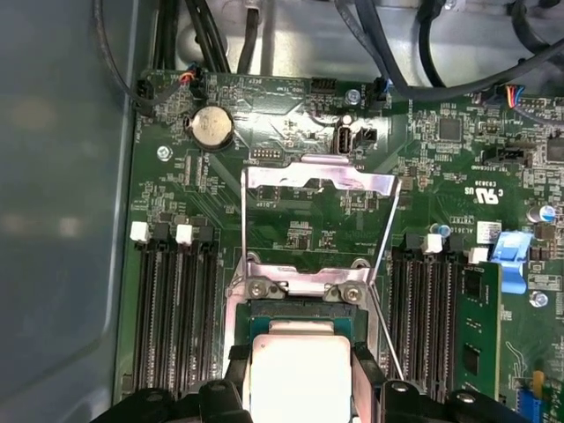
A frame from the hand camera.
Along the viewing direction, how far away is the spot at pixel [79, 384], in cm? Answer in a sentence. It's 14.4 centimeters away.
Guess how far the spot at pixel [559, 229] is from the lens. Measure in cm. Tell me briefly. About 18.0 centimeters from the camera.
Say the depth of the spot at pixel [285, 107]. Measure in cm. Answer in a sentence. That's 18.0 centimeters.
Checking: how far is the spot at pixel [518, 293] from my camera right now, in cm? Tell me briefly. Somewhere near 17.2 centimeters.
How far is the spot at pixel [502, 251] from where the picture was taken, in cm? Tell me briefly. Somewhere near 17.4 centimeters.
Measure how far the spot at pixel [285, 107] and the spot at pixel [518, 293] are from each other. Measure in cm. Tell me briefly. About 14.9 centimeters apart.
